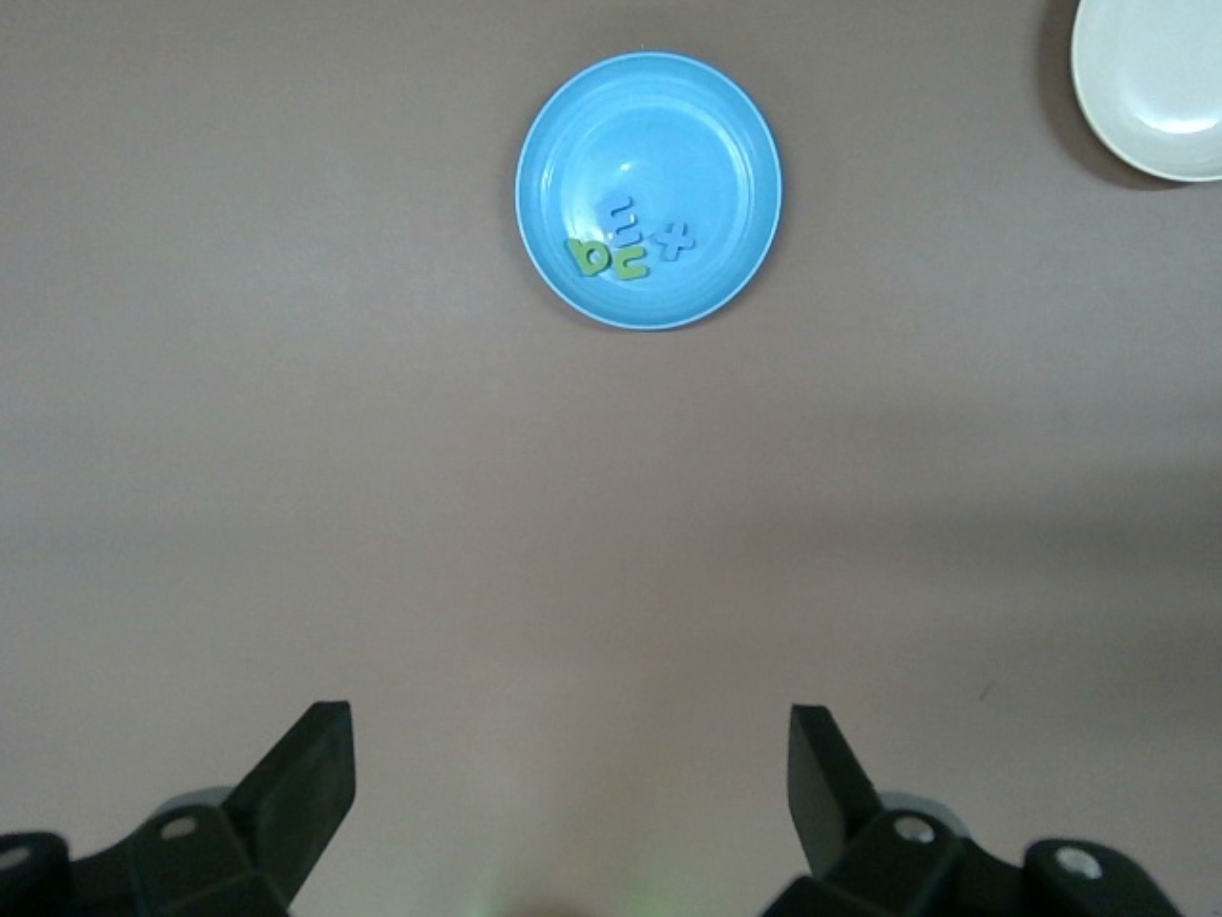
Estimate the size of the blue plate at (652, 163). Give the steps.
Real span ≈ 20.1 cm
Edge pixels: (648, 52), (648, 329)
Span in pixels = 329 − 52 = 277 px
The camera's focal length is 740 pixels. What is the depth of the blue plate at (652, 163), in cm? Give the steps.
Distance from the camera = focal length × real span ÷ span in pixels = 740 × 20.1 ÷ 277 = 53.7 cm
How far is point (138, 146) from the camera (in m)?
0.59
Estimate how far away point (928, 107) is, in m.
0.56
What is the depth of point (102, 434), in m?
0.63
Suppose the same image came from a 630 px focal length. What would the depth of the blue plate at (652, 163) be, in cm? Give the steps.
Distance from the camera = focal length × real span ÷ span in pixels = 630 × 20.1 ÷ 277 = 45.7 cm
